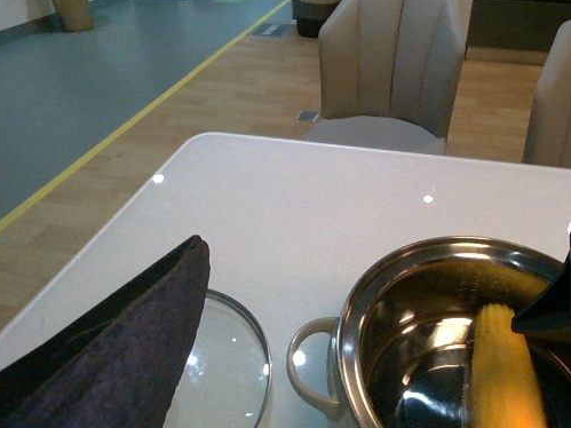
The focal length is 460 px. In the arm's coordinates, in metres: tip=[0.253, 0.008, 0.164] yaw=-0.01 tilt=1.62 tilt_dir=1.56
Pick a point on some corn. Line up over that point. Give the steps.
Corn: at (504, 372)
Spot straight below the gripper: below the image
Error right in the image ≈ 0.118 m
Error up in the image ≈ 0.160 m
Image right, in the arm's axes = (cos(yaw), sin(yaw)) = (cos(-0.01), sin(-0.01)) = (1.000, -0.010)
Image up, in the arm's axes = (-sin(yaw), cos(yaw)) = (0.010, 1.000)
Move = error right × image right + error up × image up = 0.118 × (1.000, -0.010) + 0.160 × (0.010, 1.000) = (0.120, 0.159) m
New position = tip + move = (0.253, 0.008) + (0.120, 0.159) = (0.373, 0.167) m
Length of the move = √(0.120² + 0.159²) = 0.199 m
Lined up before the move (within 0.02 m)? 0.199 ≥ 0.02, so no
